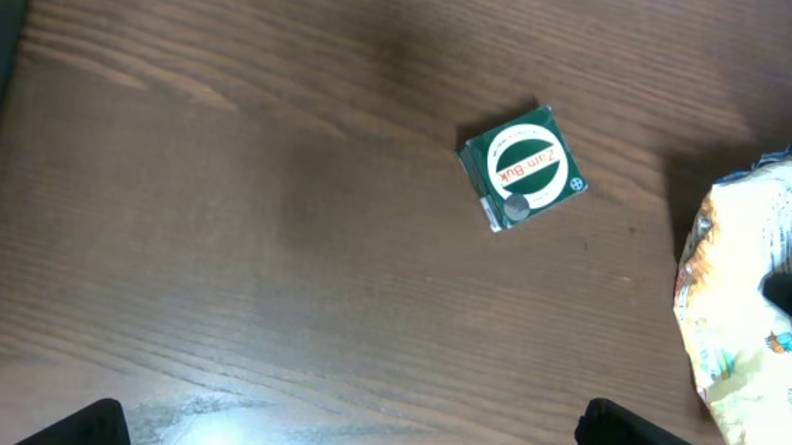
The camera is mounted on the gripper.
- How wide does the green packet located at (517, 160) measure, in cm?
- 6.5 cm
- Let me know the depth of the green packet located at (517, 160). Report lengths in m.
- 0.306 m
